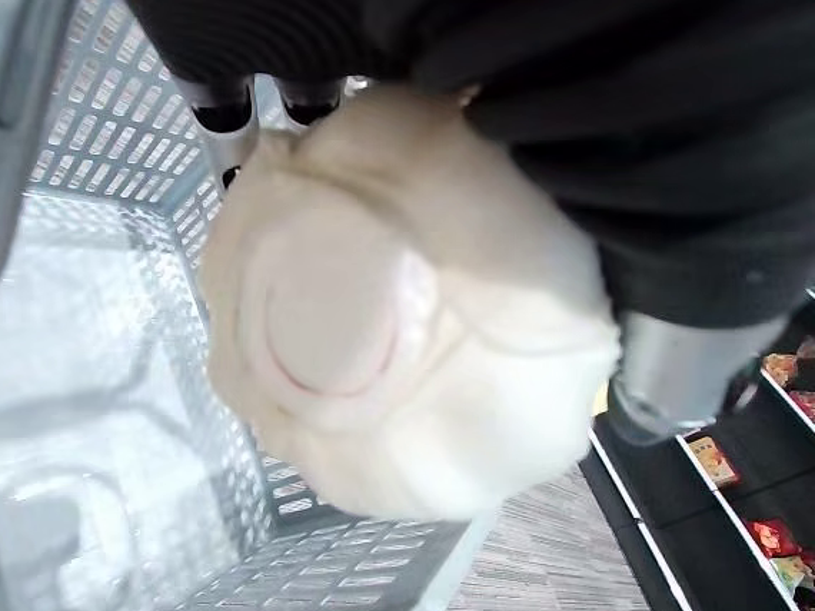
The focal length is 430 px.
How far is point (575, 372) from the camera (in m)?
0.071
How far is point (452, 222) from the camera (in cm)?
6.8
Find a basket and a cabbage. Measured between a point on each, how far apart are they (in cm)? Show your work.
Basket: pixel (85, 428), depth ≈ 28.9 cm
Cabbage: pixel (386, 315), depth ≈ 7.0 cm
Difference in the image plane ≈ 20.7 cm
Depth difference = 28.9 − 7.0 = 21.9 cm
Straight-line distance = √(difference in the image plane² + depth difference²) = √(20.7² + 21.9²) = 30.1 cm
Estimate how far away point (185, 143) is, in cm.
33.1
